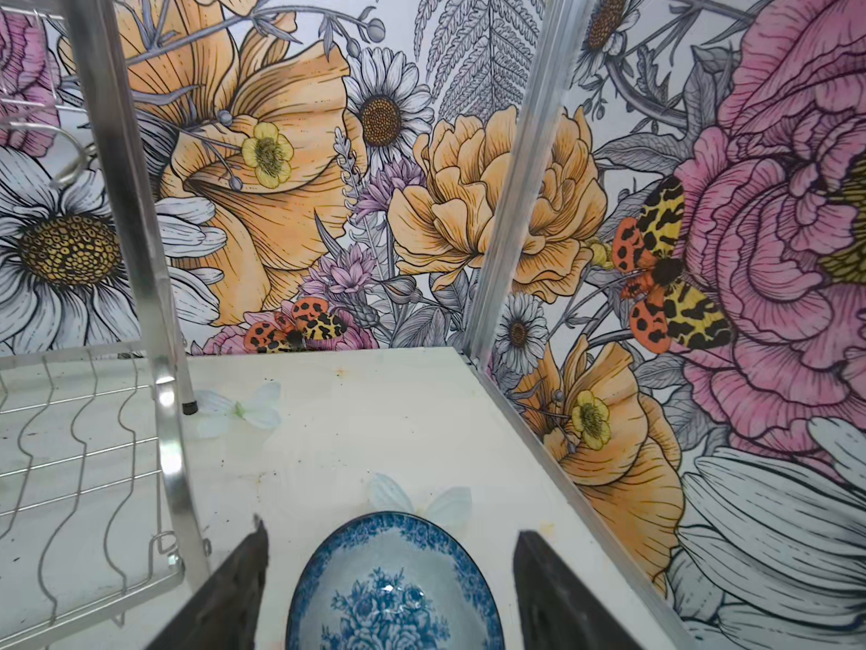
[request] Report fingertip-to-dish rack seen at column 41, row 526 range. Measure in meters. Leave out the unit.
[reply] 0.355
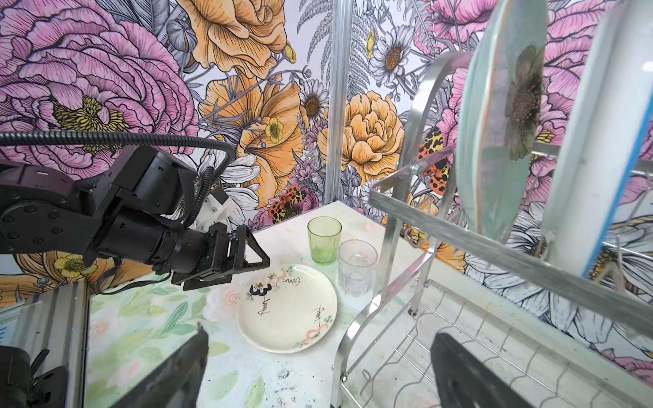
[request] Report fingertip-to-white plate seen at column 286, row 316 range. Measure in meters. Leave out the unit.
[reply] 0.385
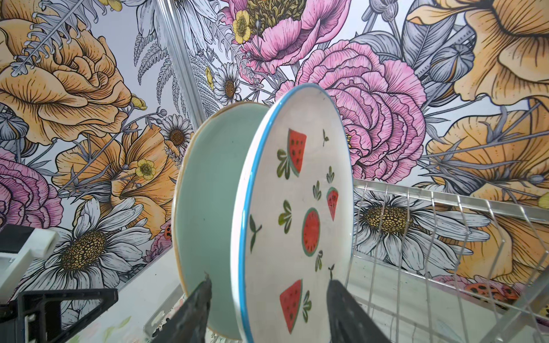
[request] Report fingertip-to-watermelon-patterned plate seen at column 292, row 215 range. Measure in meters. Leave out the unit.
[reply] 0.059
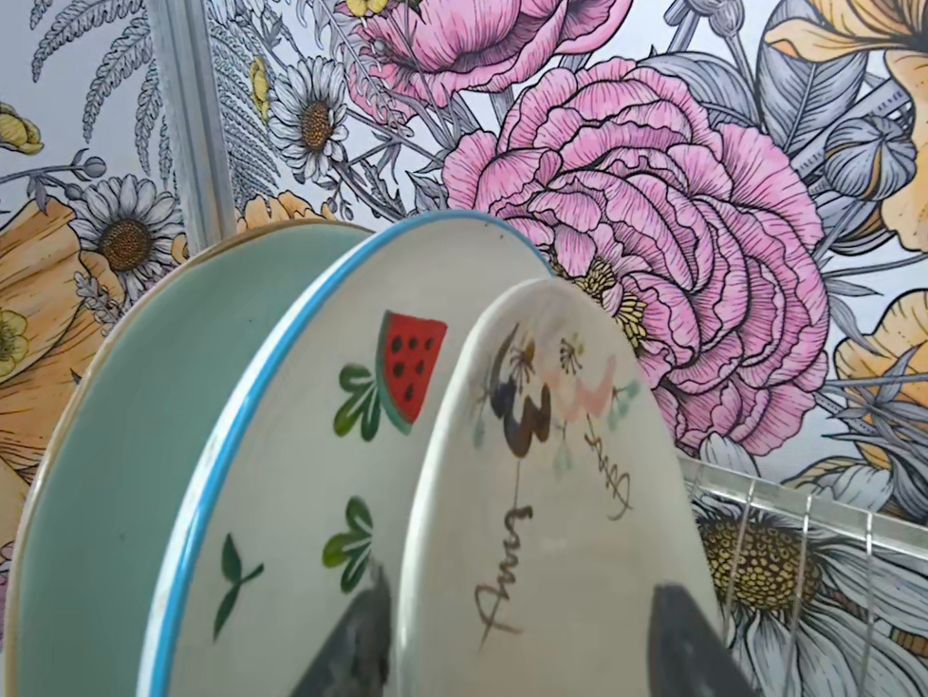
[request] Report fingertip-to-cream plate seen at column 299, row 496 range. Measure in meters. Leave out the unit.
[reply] 0.078
